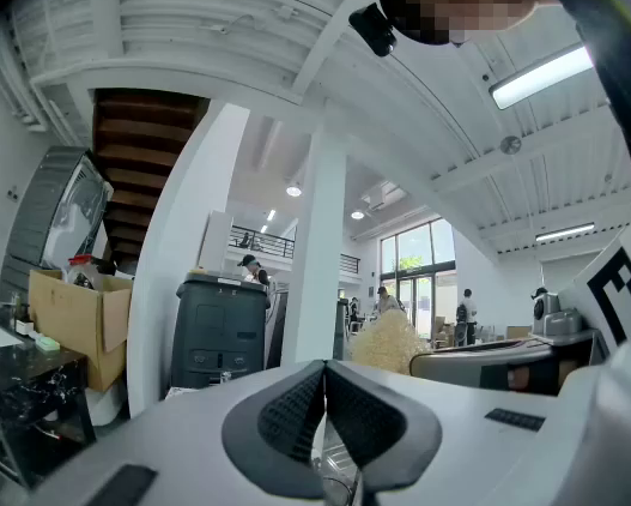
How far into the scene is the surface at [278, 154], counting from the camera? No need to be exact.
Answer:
13 feet
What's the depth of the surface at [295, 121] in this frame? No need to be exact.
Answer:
4 feet
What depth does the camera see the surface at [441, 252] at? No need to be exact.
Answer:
16 feet
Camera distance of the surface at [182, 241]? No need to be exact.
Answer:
4 feet
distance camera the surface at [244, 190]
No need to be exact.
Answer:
16 feet
